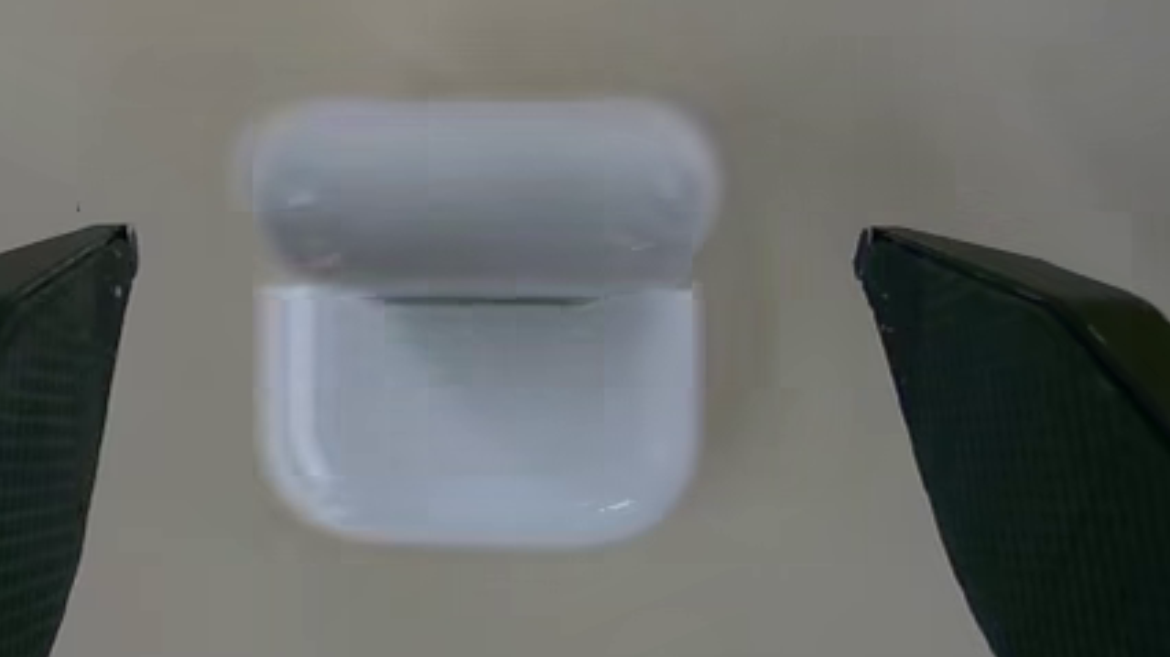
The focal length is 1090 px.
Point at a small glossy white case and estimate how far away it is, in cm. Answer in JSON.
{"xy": [482, 328], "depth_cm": 11.6}
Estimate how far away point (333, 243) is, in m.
0.105
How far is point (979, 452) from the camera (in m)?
0.080
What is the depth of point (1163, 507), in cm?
6.3
